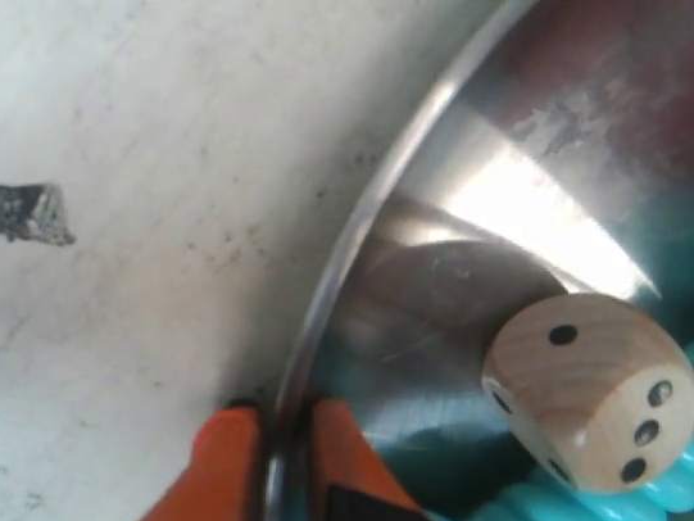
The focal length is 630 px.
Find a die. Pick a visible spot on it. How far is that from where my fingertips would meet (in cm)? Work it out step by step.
Where the fingertips would meet: pixel (290, 447), depth ≈ 12.0 cm
Die: pixel (590, 392), depth ≈ 10.2 cm
Ahead = object depth - fingertip depth = 10.2 - 12.0 = -1.8 cm
Right of the fingertips ≈ 4.8 cm
Down from the fingertips ≈ -1.4 cm
Distance = √(ahead² + right² + down²) = √((-1.8)² + 4.8² + (-1.4)²) = 5.3 cm
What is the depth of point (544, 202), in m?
0.113
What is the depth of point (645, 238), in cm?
12.0
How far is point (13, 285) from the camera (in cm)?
10.1
